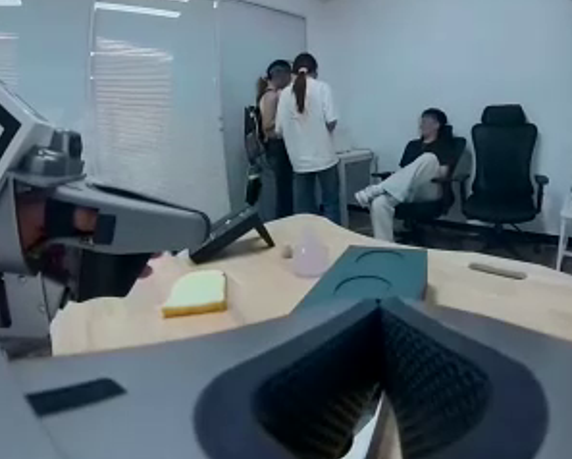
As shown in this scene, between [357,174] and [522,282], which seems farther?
[357,174]

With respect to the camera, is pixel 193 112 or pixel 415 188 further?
pixel 193 112

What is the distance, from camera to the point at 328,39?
2.91m

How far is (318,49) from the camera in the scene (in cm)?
302.6

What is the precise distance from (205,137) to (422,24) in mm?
2317

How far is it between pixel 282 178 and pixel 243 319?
2.20m

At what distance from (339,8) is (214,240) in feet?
10.56

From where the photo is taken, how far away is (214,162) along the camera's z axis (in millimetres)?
2858

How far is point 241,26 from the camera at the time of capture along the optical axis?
257.5 centimetres

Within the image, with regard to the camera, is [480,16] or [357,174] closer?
[480,16]

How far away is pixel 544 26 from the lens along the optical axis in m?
1.21

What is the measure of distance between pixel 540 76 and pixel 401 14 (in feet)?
4.82

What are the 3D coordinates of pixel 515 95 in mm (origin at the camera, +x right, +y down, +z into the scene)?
(1717, -981, 1587)

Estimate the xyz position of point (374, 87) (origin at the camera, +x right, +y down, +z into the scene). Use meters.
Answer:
(0.846, -1.428, 2.614)

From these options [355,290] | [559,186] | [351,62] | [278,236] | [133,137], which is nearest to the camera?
[355,290]

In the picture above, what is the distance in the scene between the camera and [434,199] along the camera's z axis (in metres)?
1.89

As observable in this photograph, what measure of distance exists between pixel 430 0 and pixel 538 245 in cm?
239.5

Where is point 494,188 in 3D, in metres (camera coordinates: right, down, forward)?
(1.573, -0.260, 1.838)

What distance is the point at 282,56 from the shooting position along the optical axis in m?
2.89

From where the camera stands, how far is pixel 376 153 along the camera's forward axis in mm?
2856

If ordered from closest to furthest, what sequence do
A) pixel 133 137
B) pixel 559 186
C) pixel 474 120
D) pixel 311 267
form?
pixel 311 267
pixel 559 186
pixel 474 120
pixel 133 137

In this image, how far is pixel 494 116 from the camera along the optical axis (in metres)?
1.69

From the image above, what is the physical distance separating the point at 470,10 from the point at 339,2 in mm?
1611
